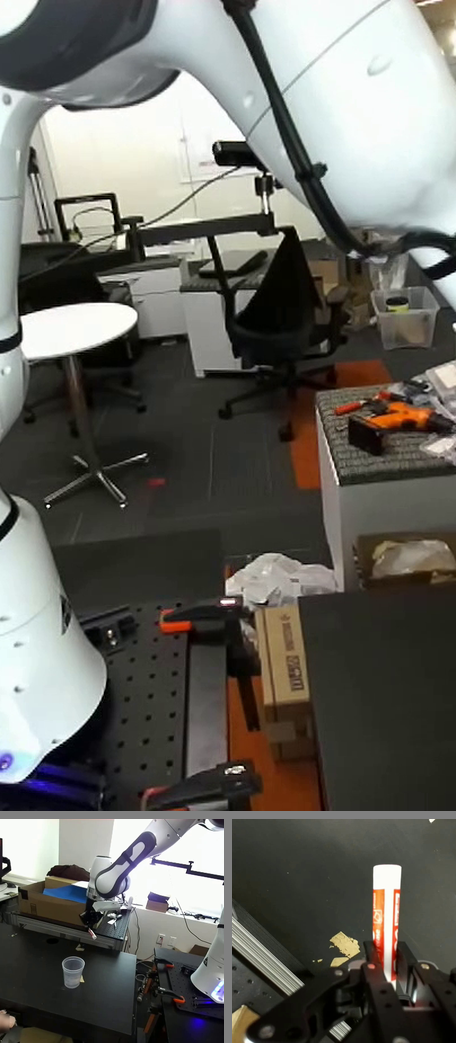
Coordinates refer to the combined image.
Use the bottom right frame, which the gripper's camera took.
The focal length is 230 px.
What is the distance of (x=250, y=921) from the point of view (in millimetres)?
335

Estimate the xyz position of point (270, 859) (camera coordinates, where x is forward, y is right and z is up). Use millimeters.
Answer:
(307, -99, 96)

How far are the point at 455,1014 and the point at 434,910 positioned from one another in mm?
299

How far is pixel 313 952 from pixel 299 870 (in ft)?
0.44

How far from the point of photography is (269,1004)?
29.9cm

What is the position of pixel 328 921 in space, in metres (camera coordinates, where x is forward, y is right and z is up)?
(0.353, -0.025, 0.015)

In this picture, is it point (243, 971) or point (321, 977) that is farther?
point (243, 971)

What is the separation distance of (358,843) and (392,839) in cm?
4.6

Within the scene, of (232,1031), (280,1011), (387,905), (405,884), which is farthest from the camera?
(405,884)

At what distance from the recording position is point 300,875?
32.0cm

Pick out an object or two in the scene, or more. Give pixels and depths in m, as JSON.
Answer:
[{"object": "marker", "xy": [387, 909], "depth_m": 0.148}]

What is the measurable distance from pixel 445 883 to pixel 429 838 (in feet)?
0.24

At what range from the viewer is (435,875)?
1.093 feet

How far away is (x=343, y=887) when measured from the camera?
332 millimetres

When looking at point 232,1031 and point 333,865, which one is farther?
point 333,865

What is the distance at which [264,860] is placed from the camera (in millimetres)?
306

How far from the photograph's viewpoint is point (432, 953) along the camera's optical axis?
392mm

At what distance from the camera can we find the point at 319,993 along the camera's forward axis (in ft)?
0.34
